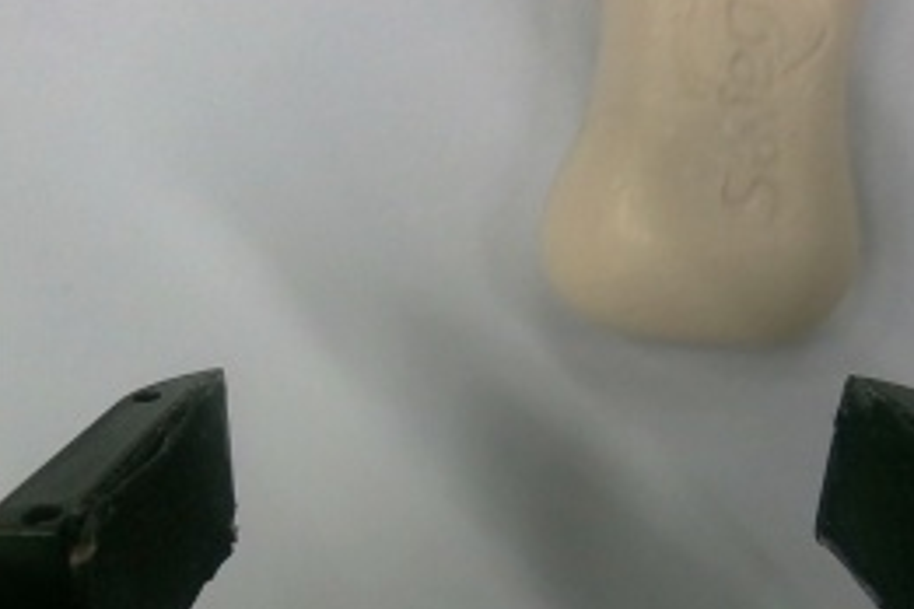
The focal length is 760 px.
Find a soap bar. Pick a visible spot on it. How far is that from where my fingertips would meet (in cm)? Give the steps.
Where the fingertips would meet: pixel (510, 425), depth ~ 11.2 cm
Soap bar: pixel (702, 225), depth ~ 11.4 cm
Ahead = object depth - fingertip depth = 11.4 - 11.2 = 0.2 cm
Right of the fingertips ~ 2.9 cm
Down from the fingertips ~ -3.0 cm
Distance = sqrt(ahead**2 + right**2 + down**2) = sqrt(0.2**2 + 2.9**2 + (-3.0)**2) = 4.2 cm
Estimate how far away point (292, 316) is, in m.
0.154
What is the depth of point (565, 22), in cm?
14.4
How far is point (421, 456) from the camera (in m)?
0.153
